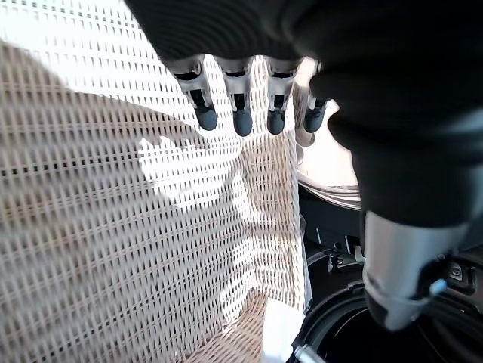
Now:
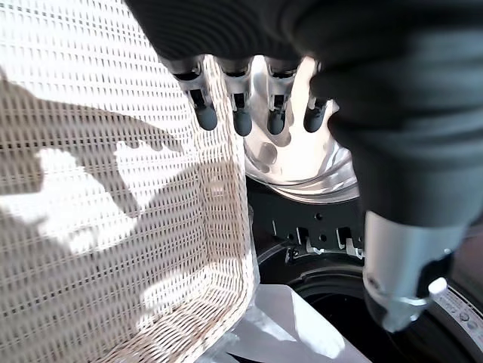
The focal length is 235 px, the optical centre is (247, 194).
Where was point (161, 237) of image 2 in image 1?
[213, 250]
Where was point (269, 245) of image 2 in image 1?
[309, 253]
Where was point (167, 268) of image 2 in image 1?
[219, 283]
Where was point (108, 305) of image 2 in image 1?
[165, 326]
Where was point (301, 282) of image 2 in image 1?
[349, 293]
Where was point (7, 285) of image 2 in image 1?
[72, 313]
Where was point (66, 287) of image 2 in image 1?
[127, 310]
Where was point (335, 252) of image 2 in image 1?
hidden
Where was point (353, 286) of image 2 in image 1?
hidden
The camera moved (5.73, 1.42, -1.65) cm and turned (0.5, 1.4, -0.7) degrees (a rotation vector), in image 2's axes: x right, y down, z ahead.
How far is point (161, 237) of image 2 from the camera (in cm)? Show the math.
Match in image 1: (213, 250)
Lens distortion: small
With the camera's turn undone = (213, 250) rotated by (-0.5, -1.4, 0.7) degrees = (206, 252)
Shift in x = 206 − 161 = 45 px
Pixels from centre = 206 − 247 = -41 px
Depth = (focal length × move right − pixels from centre × move ahead) / shift = (235 × 5.73 − (-41) × (-1.65)) / 45 = (1346.55 − 67.65) / 45 = 1278.9 / 45 = 28.4 cm
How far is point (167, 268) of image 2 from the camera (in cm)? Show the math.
Match in image 1: (219, 283)
Lens distortion: small
With the camera's turn undone = (219, 283) rotated by (-0.5, -1.4, 0.7) degrees = (212, 285)
Shift in x = 212 − 167 = 45 px
Pixels from centre = 212 − 247 = -35 px
Depth = (focal length × move right − pixels from centre × move ahead) / shift = (235 × 5.73 − (-35) × (-1.65)) / 45 = (1346.55 − 57.75) / 45 = 1288.8 / 45 = 28.6 cm
